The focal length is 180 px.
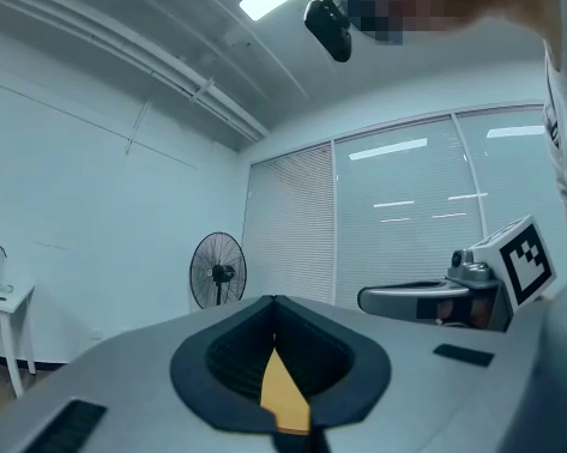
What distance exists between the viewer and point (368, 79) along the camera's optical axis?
1.563 meters

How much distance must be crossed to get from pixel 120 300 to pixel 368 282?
214.6cm

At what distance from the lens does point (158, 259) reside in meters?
1.581

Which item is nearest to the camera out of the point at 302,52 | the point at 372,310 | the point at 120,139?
the point at 372,310

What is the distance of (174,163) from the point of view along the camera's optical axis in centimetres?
172.0

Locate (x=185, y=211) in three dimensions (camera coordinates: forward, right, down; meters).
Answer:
(1.839, -1.088, -0.154)

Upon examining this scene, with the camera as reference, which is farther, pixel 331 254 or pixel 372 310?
pixel 331 254

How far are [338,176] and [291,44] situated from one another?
1847mm

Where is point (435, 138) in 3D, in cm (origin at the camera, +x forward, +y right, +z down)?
(116.7, 129.1, -70.7)

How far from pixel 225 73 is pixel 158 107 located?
109.9cm

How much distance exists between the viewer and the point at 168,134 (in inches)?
64.35

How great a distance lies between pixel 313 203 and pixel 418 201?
91.5 cm

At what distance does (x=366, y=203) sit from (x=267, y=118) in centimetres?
184.4

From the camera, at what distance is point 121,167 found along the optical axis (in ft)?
4.128

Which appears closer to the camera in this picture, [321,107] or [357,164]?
[357,164]

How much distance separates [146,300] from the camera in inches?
57.18

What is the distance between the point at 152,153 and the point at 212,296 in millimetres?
1596

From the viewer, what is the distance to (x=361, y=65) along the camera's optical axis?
162.2 centimetres

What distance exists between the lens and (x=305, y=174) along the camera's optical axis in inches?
72.06

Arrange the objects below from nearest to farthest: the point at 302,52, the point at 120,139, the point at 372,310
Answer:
the point at 372,310 < the point at 120,139 < the point at 302,52

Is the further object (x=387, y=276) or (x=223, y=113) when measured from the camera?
(x=223, y=113)

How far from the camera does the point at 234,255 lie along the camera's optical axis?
5.803 feet

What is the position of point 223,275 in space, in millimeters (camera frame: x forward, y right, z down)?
(1710, -584, 485)
